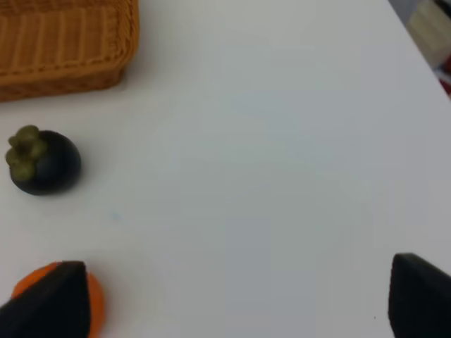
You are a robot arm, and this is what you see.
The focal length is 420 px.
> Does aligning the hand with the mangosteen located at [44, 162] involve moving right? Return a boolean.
false
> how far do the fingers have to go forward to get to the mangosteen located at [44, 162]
roughly 0.257m
